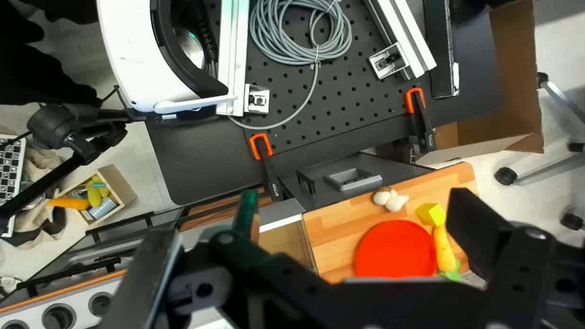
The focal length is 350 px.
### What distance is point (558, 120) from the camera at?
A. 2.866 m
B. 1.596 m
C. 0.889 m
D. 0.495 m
B.

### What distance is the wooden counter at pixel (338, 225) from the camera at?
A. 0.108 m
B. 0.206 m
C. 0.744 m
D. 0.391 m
C.

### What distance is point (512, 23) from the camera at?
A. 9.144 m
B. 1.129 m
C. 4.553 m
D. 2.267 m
B.

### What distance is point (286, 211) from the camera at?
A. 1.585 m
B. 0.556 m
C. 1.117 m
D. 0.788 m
D.

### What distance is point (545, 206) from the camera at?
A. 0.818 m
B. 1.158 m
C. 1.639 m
C.

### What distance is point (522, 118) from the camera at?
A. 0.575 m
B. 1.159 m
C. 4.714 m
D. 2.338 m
B.

